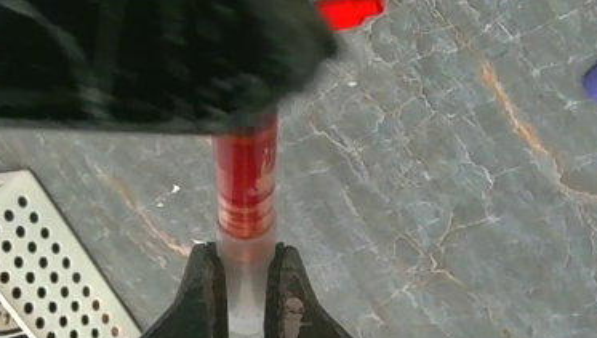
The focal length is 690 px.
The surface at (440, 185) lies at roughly 36.1 cm from the camera.
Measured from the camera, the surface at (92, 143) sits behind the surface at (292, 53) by 39.2 cm.
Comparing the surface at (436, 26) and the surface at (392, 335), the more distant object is the surface at (392, 335).
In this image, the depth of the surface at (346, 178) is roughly 38.3 cm.
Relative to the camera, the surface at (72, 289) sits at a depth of 51.5 cm.
